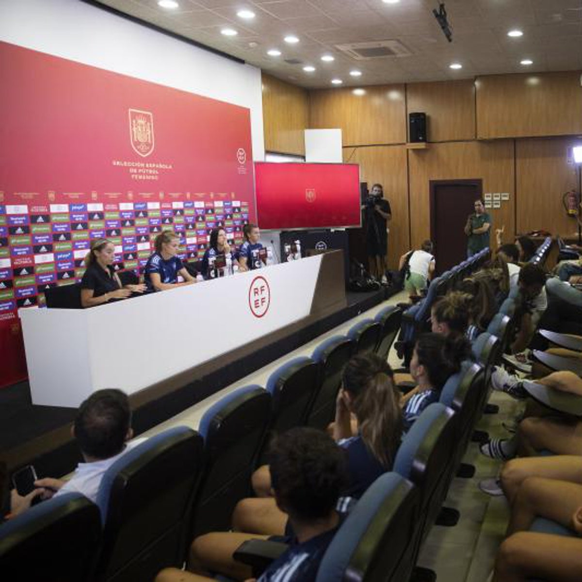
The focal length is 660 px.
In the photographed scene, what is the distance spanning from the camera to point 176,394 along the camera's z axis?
200 inches

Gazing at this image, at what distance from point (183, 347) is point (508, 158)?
9.17 m

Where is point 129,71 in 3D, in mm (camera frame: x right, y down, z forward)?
(-1840, -2504, 7547)

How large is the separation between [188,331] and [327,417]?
7.26ft

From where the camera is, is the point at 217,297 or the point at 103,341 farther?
the point at 217,297

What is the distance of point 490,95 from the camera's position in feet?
40.1

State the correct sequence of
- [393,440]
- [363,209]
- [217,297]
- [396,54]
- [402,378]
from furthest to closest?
[363,209] → [396,54] → [217,297] → [402,378] → [393,440]

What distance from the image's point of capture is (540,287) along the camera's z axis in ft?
18.0

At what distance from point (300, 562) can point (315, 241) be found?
9.12m

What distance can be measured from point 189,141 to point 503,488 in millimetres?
6917

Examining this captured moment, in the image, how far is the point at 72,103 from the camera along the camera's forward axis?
661 cm

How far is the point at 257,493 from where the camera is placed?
266cm

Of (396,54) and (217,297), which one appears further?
(396,54)

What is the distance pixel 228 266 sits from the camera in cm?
658

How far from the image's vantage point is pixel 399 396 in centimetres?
245

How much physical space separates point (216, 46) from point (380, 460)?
26.3 ft

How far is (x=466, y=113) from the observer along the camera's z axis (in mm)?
12570

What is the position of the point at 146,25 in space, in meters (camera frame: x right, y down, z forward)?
(-1.70, -3.12, 7.79)

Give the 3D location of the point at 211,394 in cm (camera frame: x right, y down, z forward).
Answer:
(-67, 87, 561)

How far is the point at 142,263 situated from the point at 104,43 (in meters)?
2.43

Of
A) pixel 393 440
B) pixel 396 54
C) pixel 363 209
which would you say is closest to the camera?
pixel 393 440

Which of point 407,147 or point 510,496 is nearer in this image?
point 510,496

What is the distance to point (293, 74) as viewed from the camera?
36.9 feet
